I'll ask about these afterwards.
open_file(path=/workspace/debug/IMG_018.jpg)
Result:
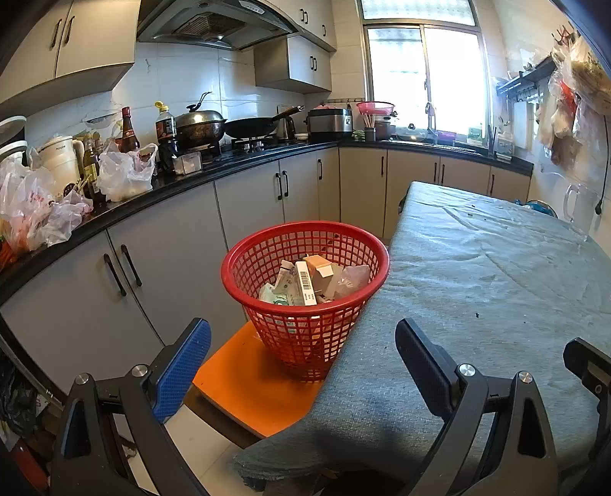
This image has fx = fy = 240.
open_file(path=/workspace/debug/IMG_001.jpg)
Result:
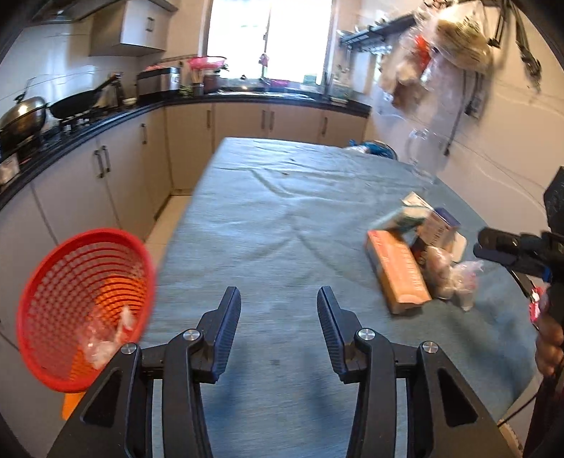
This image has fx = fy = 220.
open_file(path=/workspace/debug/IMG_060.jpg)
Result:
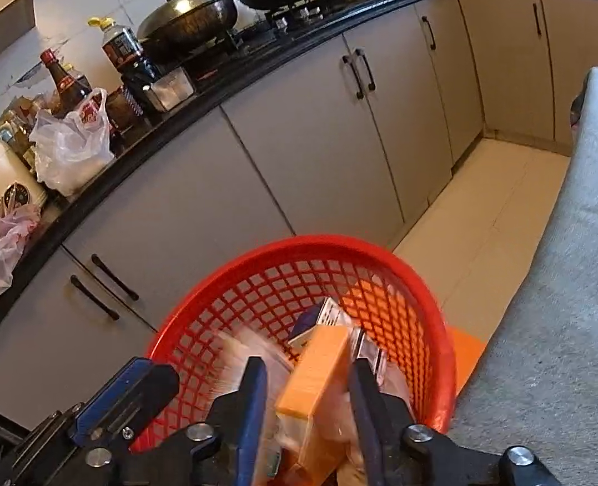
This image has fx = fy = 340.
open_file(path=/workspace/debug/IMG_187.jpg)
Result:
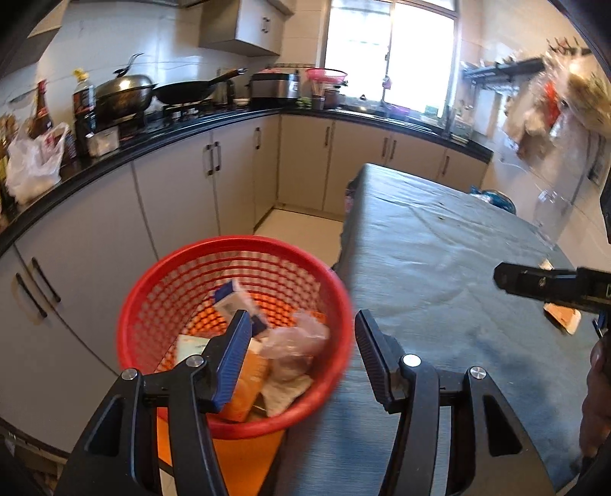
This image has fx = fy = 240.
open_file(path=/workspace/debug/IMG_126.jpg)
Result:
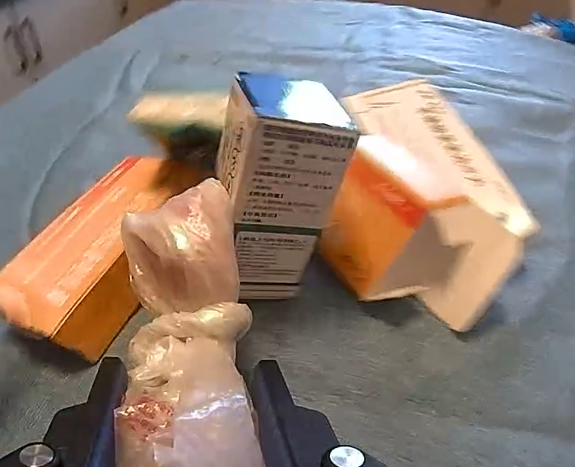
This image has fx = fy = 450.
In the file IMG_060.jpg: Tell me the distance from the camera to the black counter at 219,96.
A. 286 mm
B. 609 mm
B.

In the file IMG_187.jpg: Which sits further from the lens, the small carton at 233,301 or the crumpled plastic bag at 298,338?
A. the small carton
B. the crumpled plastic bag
A.

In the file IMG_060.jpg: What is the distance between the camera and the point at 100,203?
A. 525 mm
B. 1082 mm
A.

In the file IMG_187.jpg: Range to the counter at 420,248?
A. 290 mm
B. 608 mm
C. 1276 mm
A.

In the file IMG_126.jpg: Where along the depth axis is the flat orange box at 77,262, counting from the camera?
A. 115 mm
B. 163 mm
B.

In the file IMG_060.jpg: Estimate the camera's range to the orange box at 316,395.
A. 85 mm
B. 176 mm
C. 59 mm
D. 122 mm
B.

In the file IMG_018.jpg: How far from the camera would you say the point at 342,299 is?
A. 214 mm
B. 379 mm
A.

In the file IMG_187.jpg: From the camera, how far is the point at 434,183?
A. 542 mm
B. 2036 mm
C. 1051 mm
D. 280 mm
A.

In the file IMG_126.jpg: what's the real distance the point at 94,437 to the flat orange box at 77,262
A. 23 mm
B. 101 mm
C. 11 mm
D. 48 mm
B.

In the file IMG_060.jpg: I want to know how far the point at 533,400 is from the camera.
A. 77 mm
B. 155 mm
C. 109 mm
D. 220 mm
C.

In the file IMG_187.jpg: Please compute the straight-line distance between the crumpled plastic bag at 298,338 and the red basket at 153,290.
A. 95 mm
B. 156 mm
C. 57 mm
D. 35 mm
B.

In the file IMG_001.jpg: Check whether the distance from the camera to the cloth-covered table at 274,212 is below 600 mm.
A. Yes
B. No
A.

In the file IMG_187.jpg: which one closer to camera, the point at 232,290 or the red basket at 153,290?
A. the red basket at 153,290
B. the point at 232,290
A.

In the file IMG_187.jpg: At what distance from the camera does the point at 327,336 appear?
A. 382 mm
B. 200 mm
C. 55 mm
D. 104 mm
B.

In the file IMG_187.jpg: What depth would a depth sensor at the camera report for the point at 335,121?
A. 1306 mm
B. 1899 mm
A.

